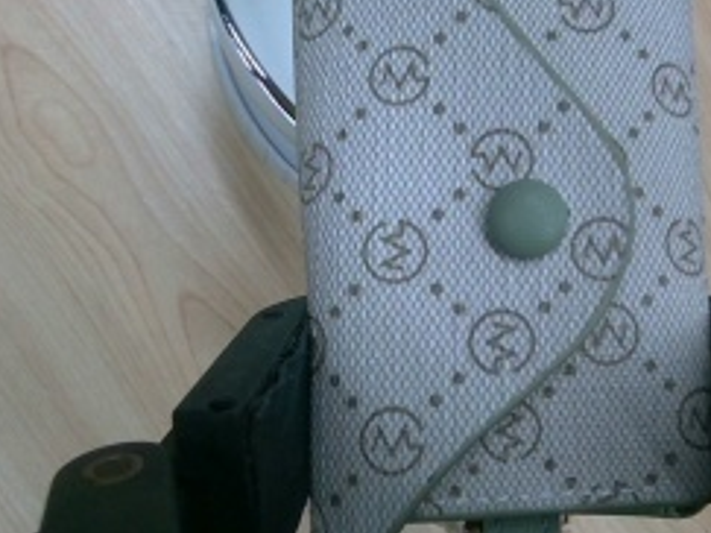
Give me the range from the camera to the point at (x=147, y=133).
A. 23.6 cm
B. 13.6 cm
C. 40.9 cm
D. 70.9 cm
A
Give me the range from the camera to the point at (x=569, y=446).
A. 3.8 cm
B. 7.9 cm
B
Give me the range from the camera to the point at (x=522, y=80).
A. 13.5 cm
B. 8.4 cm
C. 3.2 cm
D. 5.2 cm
B
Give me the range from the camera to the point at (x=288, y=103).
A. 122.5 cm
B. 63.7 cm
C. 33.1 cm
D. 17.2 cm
D
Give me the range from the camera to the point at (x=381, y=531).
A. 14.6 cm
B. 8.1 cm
B
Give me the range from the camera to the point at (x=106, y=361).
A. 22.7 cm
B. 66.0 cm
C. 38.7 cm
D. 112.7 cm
A
